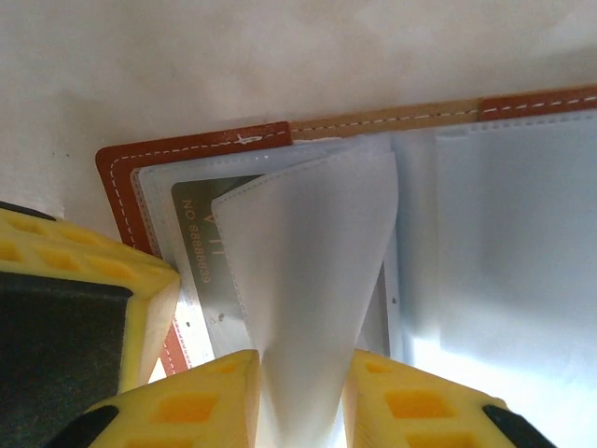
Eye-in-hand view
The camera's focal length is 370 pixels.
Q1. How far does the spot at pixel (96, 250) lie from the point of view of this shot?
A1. 9.1 cm.

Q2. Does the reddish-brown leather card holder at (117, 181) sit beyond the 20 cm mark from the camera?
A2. Nope.

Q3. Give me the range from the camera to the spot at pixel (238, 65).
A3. 9.2 cm.

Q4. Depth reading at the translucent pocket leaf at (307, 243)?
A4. 9.1 cm.

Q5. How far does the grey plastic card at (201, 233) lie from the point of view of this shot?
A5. 10.2 cm.

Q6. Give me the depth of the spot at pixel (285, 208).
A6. 9.1 cm.

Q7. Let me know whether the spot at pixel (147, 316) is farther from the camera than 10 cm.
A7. Nope.

